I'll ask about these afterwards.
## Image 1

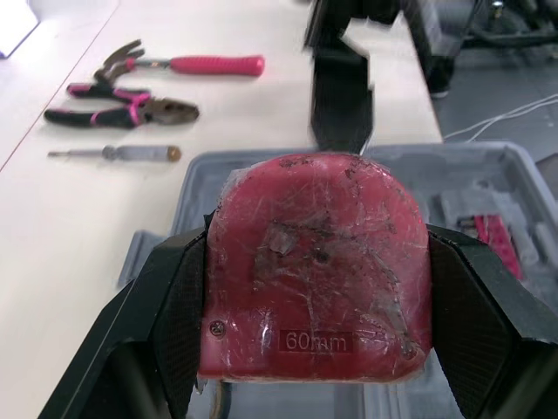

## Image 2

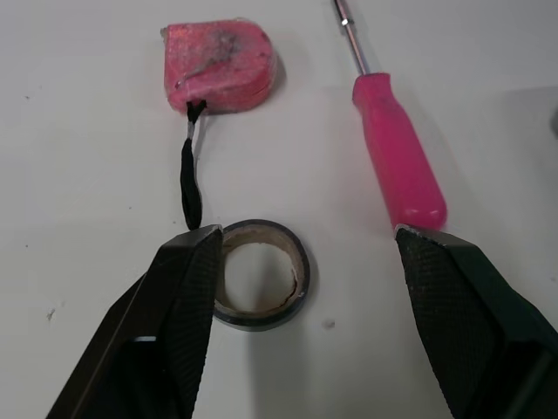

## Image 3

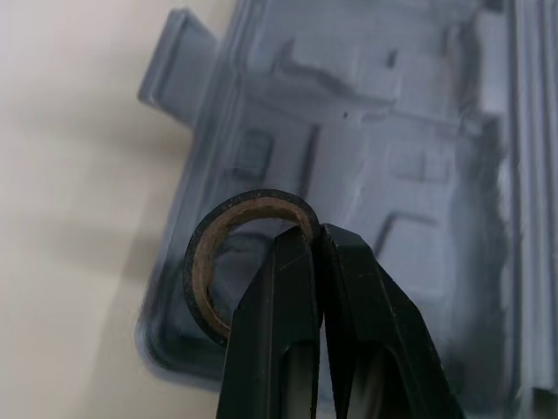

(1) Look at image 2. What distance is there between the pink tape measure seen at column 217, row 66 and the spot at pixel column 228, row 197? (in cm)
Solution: around 7.0 cm
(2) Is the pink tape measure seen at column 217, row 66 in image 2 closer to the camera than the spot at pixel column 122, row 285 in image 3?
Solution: no
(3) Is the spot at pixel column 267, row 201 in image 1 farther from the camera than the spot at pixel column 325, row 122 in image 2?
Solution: no
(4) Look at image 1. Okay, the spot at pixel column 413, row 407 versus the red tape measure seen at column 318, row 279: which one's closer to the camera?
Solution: the red tape measure seen at column 318, row 279
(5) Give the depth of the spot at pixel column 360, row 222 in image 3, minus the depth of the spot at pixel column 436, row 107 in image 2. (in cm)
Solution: -4.7 cm
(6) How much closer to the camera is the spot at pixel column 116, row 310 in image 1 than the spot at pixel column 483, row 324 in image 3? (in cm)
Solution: 5.0 cm
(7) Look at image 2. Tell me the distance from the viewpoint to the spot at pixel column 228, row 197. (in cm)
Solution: around 14.6 cm
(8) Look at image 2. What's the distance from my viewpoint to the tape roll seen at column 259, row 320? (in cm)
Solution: around 11.5 cm
